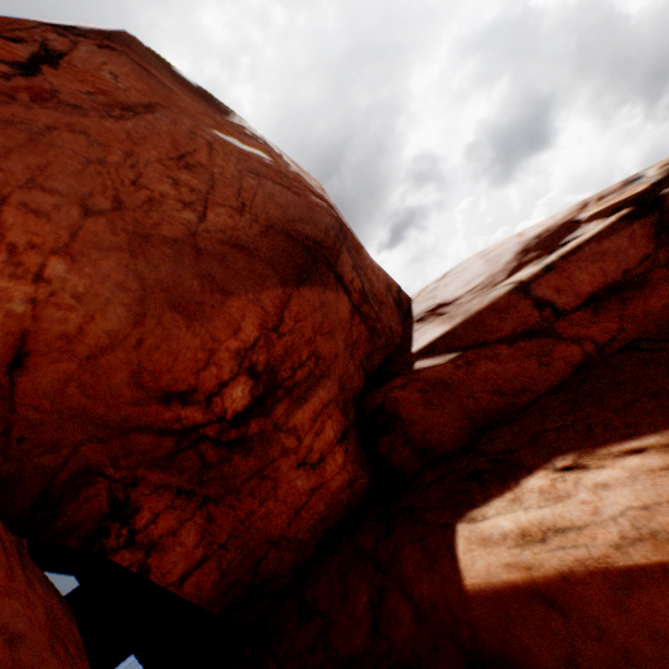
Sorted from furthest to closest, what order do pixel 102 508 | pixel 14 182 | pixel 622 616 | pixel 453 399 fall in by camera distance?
1. pixel 453 399
2. pixel 102 508
3. pixel 14 182
4. pixel 622 616

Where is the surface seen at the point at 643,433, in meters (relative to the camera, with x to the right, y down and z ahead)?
(4.26, 1.39, 5.82)

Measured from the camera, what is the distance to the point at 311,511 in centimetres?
712

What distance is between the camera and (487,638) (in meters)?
4.45

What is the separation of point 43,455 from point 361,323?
6.25 metres

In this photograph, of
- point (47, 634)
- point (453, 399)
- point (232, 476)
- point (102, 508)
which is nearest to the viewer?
point (47, 634)

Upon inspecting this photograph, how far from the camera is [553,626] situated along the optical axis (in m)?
4.30

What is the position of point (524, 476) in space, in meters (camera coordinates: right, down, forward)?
(2.77, 2.10, 6.02)

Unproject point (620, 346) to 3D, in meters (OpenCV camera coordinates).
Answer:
(5.14, 0.24, 7.65)

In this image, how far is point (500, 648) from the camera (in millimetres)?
4356

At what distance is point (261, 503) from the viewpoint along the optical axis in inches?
265

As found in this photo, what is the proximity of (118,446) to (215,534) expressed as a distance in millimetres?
2153

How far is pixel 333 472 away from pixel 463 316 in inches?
175

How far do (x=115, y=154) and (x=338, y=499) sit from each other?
7053mm

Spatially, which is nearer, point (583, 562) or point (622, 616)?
point (622, 616)

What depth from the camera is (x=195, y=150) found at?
7.75 meters

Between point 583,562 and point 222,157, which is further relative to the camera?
point 222,157

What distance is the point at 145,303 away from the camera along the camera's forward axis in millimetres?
5484

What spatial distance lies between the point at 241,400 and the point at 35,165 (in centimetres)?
427

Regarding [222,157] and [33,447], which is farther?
[222,157]

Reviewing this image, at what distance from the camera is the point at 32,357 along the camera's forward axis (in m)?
5.01

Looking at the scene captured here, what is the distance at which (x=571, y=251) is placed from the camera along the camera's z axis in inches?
348

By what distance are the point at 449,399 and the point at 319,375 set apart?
8.43ft
